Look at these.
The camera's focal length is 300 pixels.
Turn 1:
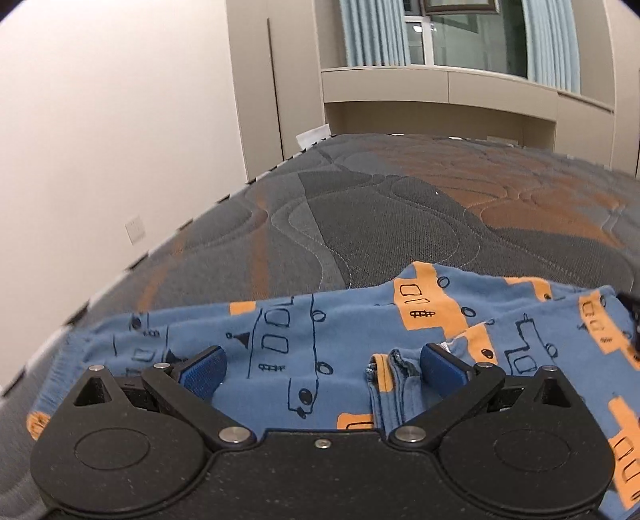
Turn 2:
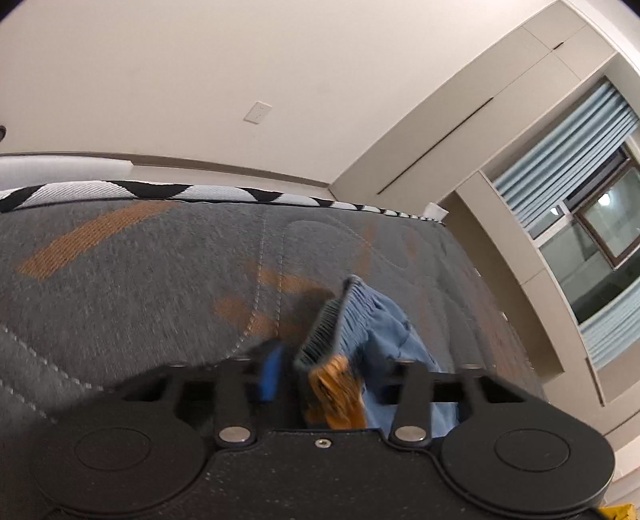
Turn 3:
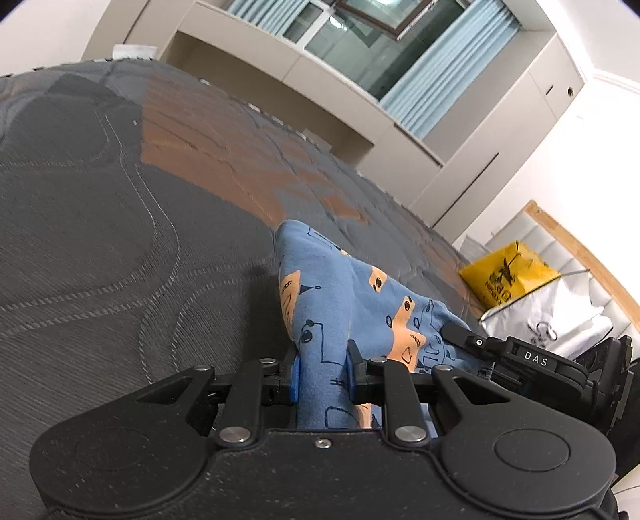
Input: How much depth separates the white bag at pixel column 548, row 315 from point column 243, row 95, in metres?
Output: 1.18 m
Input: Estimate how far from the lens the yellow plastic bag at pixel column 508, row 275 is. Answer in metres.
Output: 0.82 m
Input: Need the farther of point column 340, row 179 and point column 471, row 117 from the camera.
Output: point column 471, row 117
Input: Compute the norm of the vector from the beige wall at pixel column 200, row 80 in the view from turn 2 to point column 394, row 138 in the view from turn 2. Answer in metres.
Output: 1.29 m
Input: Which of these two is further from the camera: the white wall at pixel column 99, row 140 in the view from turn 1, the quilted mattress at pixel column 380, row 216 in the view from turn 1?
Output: the white wall
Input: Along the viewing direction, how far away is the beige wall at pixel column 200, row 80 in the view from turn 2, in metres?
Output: 0.84 m
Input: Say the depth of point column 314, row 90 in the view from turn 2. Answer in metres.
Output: 1.18 m
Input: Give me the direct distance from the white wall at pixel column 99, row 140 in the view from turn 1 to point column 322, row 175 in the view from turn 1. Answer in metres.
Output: 0.98 m
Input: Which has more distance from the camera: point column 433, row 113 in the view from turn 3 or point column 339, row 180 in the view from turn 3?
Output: point column 433, row 113 in the view from turn 3
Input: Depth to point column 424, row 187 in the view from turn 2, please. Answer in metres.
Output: 1.71 m
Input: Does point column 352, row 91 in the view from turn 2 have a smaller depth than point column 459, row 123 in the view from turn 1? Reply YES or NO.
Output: YES
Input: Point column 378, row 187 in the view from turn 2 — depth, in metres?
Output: 1.86 m
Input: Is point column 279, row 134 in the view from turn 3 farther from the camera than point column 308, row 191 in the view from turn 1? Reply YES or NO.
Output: YES
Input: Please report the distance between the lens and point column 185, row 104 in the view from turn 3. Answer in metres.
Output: 0.58 m
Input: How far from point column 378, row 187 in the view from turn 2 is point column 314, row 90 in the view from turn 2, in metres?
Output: 0.84 m
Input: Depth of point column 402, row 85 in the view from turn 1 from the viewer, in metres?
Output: 1.38 m
